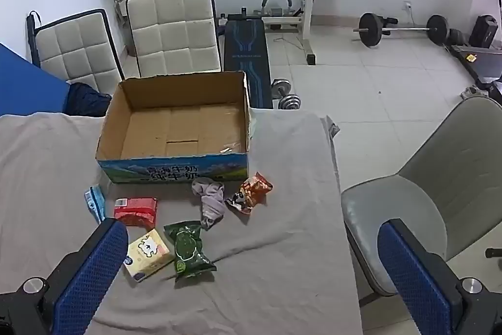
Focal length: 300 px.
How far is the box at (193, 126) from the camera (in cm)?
72.6
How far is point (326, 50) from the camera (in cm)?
219.0
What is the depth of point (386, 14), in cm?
233.8
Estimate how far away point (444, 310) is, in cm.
6.3
